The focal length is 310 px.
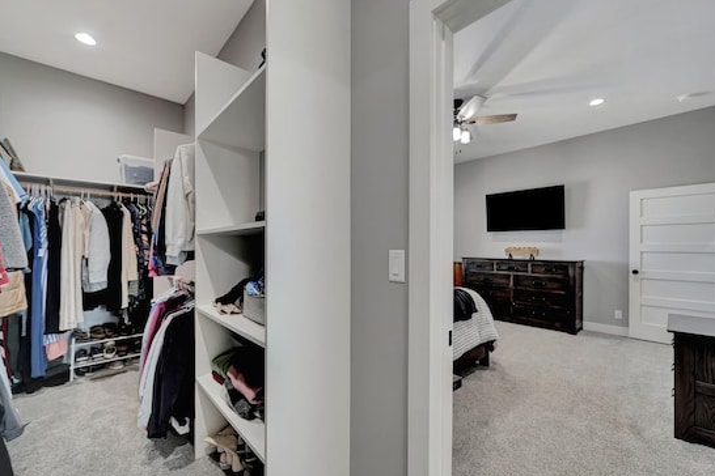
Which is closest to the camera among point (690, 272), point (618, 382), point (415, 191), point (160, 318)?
point (415, 191)

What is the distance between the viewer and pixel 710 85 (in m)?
3.19

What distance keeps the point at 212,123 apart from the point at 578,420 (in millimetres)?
2939

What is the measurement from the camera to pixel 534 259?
4833 millimetres

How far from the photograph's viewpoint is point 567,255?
478cm

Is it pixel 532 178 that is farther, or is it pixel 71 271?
pixel 532 178

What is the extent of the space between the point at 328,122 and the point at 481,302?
2.55m

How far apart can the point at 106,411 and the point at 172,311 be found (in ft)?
3.51

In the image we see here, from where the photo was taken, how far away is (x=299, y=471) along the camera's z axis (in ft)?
3.59

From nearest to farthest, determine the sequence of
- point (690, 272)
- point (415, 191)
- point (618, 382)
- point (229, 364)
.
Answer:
point (415, 191) < point (229, 364) < point (618, 382) < point (690, 272)

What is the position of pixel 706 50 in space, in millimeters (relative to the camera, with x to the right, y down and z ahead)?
(2727, -1469, 2606)

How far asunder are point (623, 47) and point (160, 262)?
375 cm

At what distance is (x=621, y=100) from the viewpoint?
11.4 ft

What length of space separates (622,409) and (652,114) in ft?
11.6

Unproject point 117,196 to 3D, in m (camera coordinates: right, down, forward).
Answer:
(-2.33, -0.40, 2.93)

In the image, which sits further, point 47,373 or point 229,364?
point 47,373

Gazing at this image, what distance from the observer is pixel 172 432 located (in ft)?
6.27

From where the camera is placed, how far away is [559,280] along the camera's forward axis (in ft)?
14.3

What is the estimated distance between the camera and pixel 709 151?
371cm

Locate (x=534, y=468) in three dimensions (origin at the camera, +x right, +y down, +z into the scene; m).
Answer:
(0.96, 1.25, 1.70)

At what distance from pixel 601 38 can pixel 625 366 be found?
298 centimetres

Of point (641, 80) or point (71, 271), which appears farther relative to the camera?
point (641, 80)

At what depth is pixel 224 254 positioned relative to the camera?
1770mm
